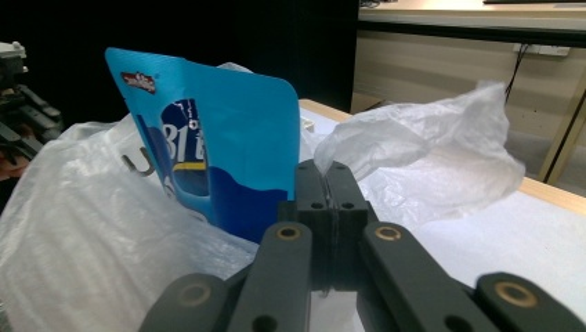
> How far is the point at (275, 22) from me, looking through this camera? Tell me briefly.
1.227 m from the camera.
> Which one is more distant from the lens: the point at (335, 249) or the point at (210, 133)? Answer in a sentence.
The more distant is the point at (210, 133).
> What's the depth to the point at (528, 275)? Tell me briefly.
Roughly 0.310 m from the viewpoint.
> please estimate depth for the point at (570, 165)
Tell me briefly.
Depth: 1.295 m.
> Guess how far the point at (368, 90) is from the lens. Tell me briefly.
Depth: 1.824 m.
> camera to the point at (172, 116) distance pls
Tell me briefly.
About 0.193 m.
> I want to know how far the point at (210, 133) is from the point at (570, 165). Tell me briefly.
Around 1.686 m.
